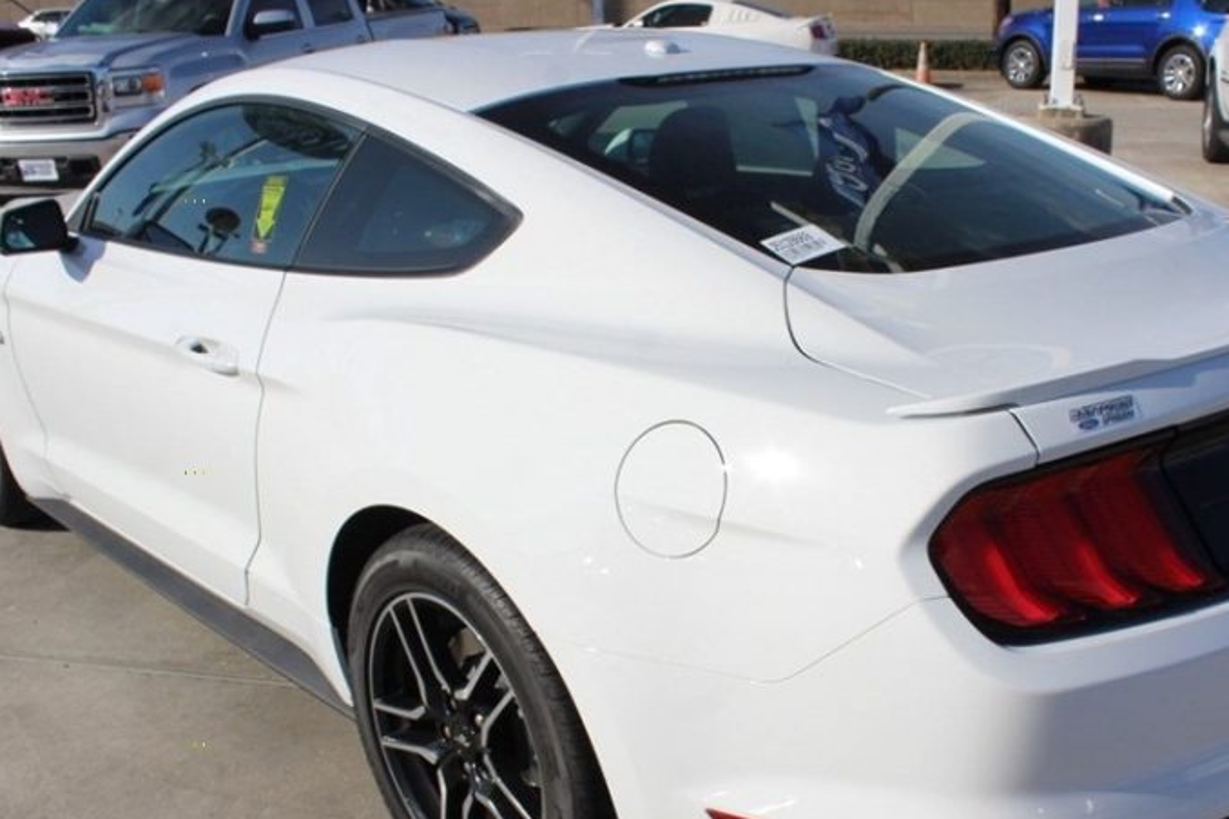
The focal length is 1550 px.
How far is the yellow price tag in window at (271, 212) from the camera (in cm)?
361.9
